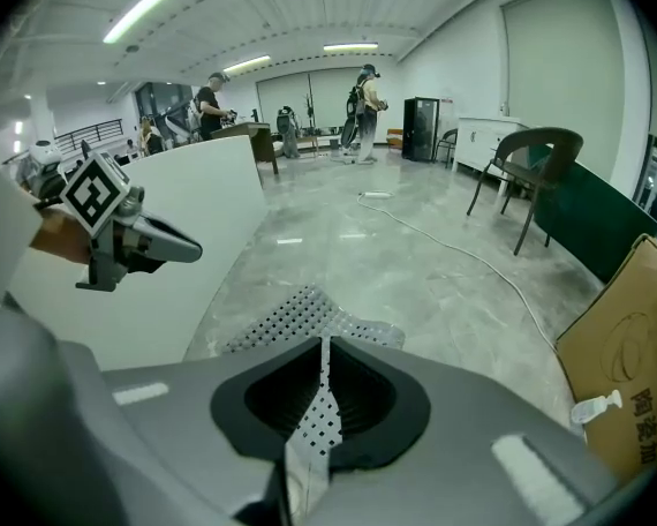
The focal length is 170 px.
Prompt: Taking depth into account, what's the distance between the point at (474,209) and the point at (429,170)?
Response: ~1304mm

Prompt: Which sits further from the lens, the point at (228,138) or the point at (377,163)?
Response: the point at (377,163)

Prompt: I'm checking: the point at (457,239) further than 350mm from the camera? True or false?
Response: true

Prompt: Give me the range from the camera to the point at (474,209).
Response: ~1033mm

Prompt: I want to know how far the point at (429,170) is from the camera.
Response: ~1970mm

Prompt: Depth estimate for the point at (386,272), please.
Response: ~665mm

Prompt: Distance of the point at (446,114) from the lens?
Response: ~1963mm

